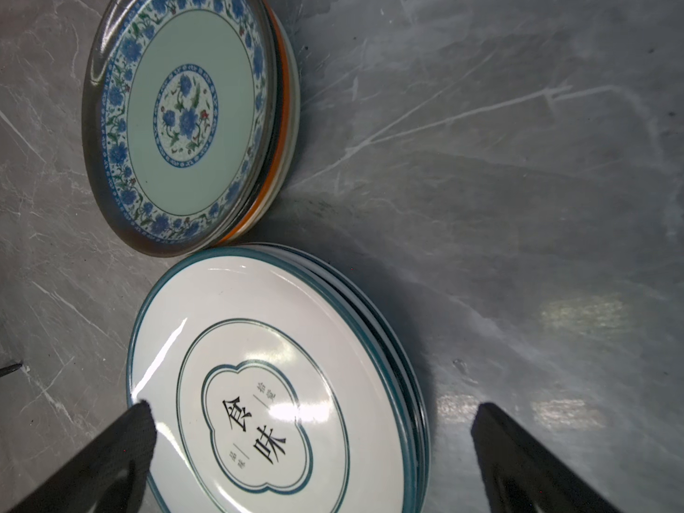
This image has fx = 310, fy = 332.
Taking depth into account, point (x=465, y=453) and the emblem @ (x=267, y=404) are 103 mm apart.
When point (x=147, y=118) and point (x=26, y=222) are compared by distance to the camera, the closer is point (x=147, y=118).
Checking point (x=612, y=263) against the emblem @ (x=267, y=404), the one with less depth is point (x=612, y=263).
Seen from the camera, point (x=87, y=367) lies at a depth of 275 mm.
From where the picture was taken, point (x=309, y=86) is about 173 mm away.
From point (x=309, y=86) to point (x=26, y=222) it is 329 mm.
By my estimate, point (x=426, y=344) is 166 mm from the camera.
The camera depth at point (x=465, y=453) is 164 mm.
